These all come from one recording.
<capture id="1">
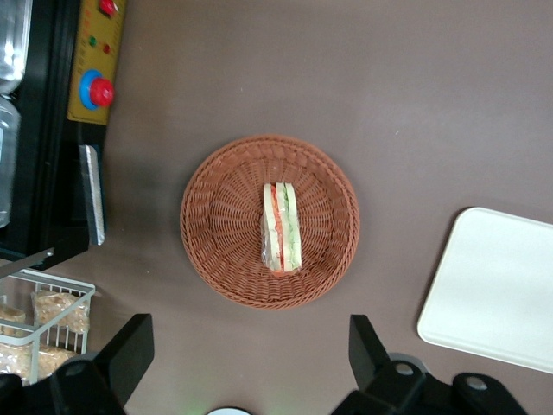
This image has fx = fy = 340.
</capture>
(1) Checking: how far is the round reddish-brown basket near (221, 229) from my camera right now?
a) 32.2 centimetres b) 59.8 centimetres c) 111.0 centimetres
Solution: b
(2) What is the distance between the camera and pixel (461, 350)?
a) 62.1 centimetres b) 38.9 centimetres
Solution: a
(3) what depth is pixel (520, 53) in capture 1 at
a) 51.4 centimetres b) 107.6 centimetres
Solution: a
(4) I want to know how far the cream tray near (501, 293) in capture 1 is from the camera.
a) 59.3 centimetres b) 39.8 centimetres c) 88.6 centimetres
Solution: a
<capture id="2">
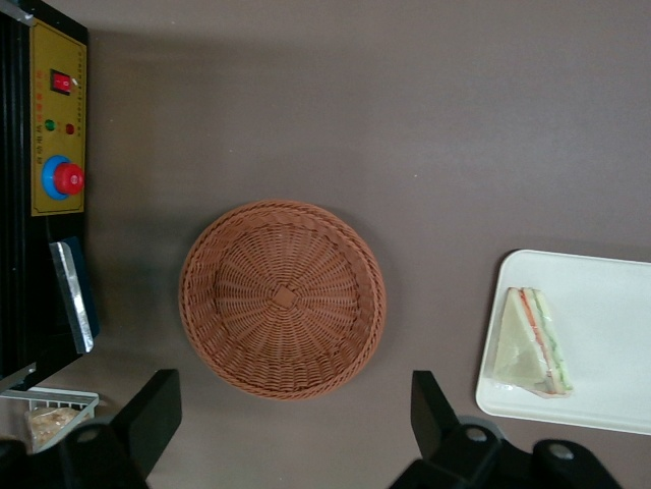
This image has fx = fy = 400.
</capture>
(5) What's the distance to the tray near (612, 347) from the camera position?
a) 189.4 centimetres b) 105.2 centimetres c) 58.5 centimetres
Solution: c
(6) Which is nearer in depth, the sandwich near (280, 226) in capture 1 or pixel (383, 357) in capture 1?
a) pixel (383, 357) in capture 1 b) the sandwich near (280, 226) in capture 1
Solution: a
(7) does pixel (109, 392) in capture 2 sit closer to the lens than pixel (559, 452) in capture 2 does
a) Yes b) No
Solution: b
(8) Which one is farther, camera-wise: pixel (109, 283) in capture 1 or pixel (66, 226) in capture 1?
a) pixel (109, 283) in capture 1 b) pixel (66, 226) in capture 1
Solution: a
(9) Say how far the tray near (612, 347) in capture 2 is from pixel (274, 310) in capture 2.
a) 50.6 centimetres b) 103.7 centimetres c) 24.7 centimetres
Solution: a
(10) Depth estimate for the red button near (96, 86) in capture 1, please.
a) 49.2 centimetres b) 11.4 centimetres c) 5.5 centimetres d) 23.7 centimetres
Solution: a
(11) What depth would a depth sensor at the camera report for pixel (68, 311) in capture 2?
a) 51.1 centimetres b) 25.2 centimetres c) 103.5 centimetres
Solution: a
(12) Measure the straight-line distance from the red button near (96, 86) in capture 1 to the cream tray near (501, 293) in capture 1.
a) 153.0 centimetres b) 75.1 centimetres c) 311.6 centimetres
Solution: b
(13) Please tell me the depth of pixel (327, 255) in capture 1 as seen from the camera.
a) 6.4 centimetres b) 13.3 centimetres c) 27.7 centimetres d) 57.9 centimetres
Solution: d
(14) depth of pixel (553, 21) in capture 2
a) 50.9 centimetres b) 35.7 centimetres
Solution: a
